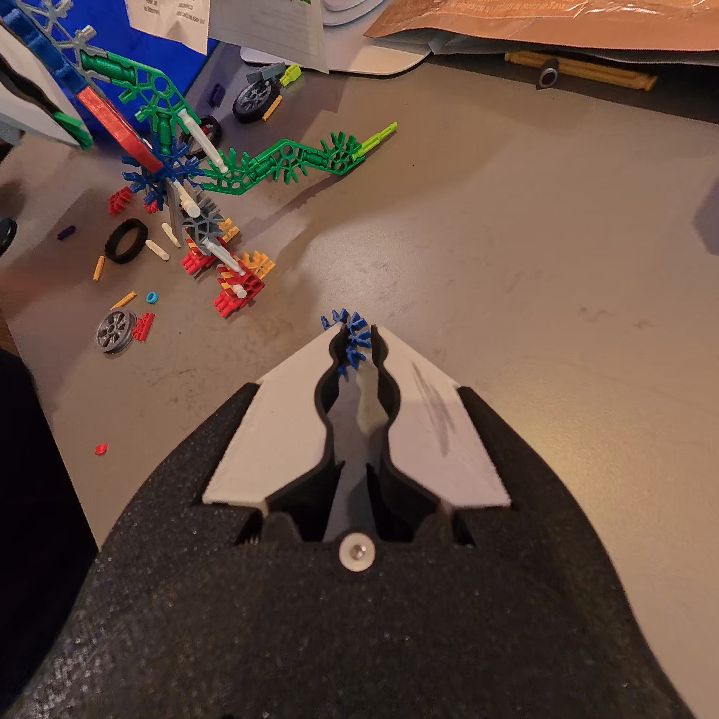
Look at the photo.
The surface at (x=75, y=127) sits 22.9cm from the camera.
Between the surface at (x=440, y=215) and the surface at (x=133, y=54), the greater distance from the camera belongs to the surface at (x=133, y=54).
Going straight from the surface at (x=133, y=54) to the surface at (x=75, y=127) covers 12.0cm.
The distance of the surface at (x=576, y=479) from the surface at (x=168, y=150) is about 24.1cm.
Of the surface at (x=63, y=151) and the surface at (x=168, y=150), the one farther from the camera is the surface at (x=63, y=151).
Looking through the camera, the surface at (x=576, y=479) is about 11.9cm away.
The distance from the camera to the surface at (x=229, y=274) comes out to 19.4cm.
